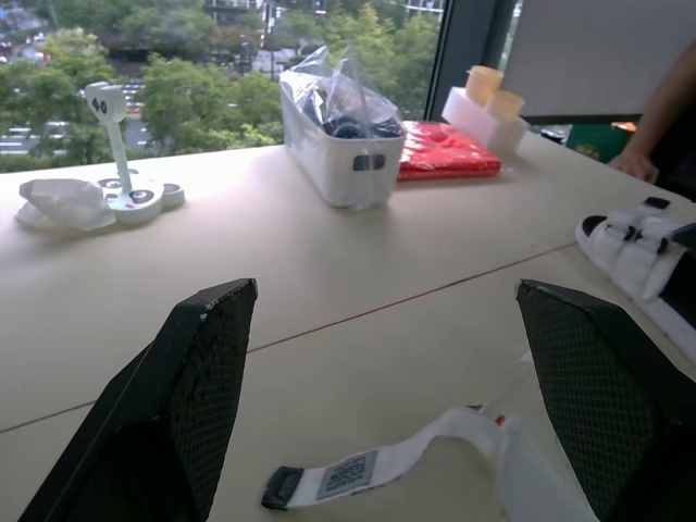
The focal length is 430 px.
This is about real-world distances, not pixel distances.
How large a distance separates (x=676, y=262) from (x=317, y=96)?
407 millimetres

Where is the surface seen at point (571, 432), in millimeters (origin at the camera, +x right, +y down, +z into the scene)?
(40, 31, 78)

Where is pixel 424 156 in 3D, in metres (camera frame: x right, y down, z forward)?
(0.105, -0.148, 0.612)

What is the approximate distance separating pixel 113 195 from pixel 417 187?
35.8cm

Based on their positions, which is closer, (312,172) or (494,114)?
(312,172)

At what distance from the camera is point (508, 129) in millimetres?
702

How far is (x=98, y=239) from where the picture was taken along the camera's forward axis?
0.399 meters

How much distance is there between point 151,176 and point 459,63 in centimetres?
62.3

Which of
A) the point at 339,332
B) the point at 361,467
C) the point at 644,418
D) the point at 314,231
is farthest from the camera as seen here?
the point at 314,231

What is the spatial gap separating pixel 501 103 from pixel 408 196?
0.302 meters

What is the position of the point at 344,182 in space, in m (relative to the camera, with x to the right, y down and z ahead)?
(-0.007, -0.087, 0.478)

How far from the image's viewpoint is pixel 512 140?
0.720m

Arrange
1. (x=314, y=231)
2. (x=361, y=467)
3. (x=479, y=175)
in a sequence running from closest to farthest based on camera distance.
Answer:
1. (x=361, y=467)
2. (x=314, y=231)
3. (x=479, y=175)

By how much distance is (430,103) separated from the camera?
889mm

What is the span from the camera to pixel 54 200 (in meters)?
0.398

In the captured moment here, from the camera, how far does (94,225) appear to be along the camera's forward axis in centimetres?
41.2

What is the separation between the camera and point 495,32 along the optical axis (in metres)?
0.796

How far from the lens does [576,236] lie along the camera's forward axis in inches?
19.39

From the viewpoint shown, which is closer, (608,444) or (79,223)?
(608,444)

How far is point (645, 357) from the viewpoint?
0.065 m

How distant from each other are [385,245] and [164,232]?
21.9 centimetres

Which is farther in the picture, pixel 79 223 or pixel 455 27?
pixel 455 27
